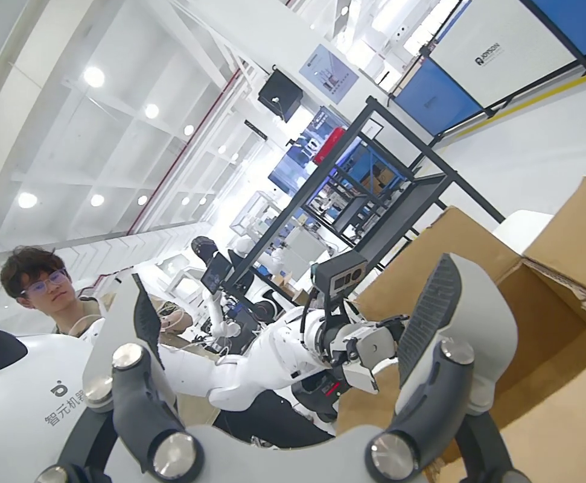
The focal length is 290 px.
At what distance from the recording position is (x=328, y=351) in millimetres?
386

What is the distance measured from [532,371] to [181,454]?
54.0 centimetres

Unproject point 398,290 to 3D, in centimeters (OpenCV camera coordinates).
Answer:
(17.2, 8.9, 48.0)

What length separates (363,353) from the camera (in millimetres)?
341

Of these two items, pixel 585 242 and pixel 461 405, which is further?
pixel 585 242

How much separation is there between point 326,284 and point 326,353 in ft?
0.332

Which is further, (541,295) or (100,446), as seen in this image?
(541,295)

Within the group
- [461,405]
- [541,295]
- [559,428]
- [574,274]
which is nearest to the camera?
[461,405]

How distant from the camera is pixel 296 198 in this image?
0.979 m

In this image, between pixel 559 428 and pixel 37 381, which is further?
pixel 37 381

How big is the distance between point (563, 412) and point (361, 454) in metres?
0.281

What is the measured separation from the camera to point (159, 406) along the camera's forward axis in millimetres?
73

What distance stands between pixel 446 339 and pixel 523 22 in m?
3.120

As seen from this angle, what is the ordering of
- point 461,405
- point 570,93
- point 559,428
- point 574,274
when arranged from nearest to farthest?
1. point 461,405
2. point 559,428
3. point 574,274
4. point 570,93

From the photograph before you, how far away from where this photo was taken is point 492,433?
74 mm

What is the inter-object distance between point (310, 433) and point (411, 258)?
0.876 meters

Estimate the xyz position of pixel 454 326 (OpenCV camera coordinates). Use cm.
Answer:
(4.5, 2.5, 8.0)

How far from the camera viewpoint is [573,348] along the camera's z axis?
38.2cm

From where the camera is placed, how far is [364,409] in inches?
17.06

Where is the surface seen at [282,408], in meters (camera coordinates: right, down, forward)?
(-0.042, 0.610, 1.035)

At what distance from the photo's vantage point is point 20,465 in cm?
29.4

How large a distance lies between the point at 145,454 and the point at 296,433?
114.3 cm

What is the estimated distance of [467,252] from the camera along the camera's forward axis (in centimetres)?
42.3
